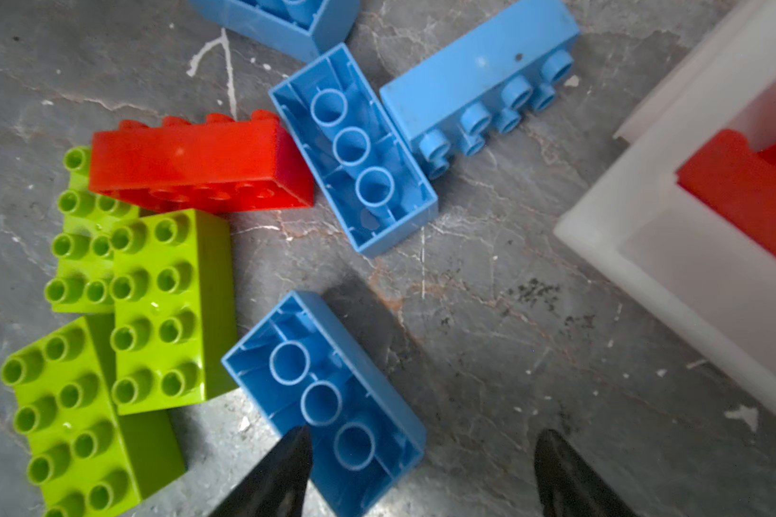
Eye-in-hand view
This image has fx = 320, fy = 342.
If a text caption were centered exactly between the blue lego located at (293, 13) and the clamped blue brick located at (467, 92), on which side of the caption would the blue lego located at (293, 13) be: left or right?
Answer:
Left
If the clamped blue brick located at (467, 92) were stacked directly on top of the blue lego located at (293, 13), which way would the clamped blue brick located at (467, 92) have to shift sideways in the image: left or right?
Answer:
Left
